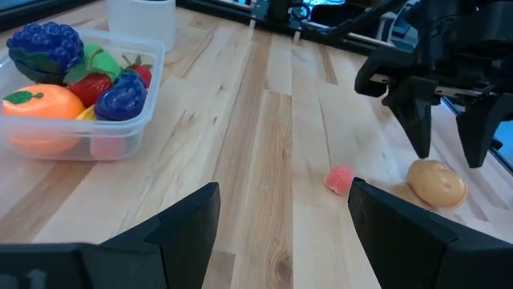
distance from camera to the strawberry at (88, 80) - 216 millimeters
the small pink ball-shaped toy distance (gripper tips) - 161 millimeters
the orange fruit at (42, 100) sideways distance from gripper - Left by 174 millimeters
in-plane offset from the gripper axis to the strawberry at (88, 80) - Left by 154 millimeters, up by 34 millimeters
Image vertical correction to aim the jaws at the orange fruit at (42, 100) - Up
